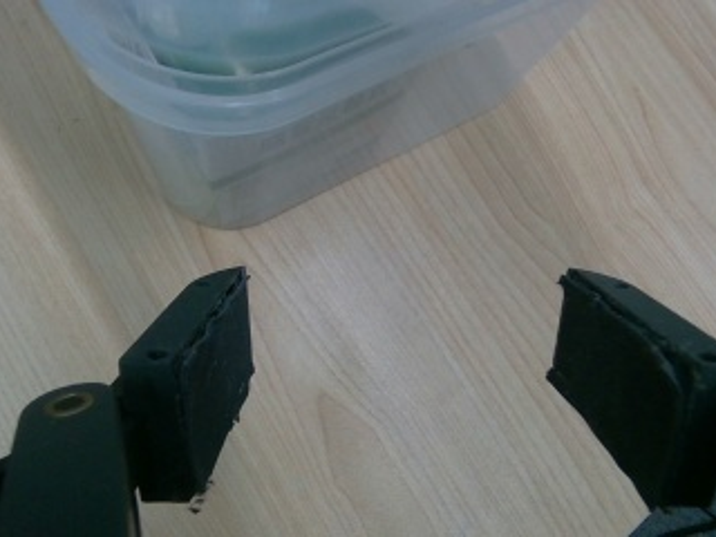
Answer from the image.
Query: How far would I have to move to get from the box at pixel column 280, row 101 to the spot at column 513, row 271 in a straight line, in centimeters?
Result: 14.6
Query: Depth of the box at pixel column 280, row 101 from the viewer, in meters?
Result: 0.103
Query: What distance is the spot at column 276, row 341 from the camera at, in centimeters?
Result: 18.4
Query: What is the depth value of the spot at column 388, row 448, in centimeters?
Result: 18.5
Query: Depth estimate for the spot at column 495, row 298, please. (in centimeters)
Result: 21.0
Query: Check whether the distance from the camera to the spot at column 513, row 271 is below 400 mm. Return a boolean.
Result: true
